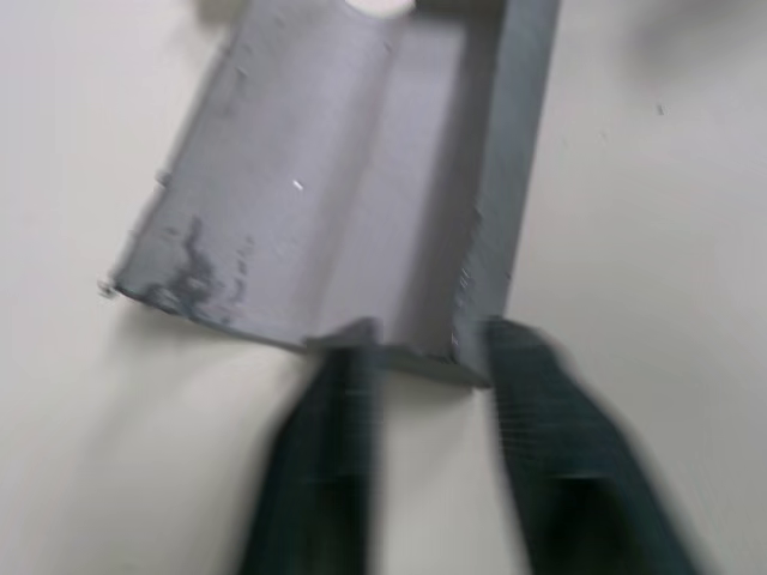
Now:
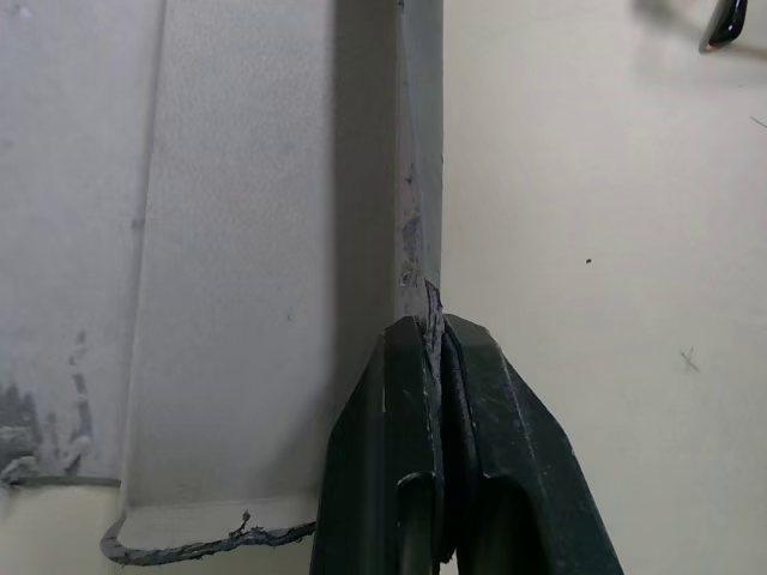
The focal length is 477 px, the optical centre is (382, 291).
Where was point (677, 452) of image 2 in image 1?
out of view
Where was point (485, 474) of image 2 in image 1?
on the gripper
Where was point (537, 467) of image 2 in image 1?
on the gripper
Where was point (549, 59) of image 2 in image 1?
out of view
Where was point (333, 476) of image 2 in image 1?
on the gripper
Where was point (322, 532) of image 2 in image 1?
on the gripper
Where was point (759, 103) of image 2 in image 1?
out of view
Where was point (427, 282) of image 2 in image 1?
moved
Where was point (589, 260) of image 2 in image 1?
out of view
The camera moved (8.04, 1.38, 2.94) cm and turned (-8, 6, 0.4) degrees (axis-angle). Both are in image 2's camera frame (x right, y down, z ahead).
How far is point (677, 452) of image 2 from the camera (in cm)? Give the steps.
In image 1: out of view, so can't triangulate
Depth by eye ≈ 10.0 cm
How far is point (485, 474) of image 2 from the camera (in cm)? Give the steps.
In image 1: it moves with the camera, so can't triangulate
Depth by eye ≈ 5.7 cm
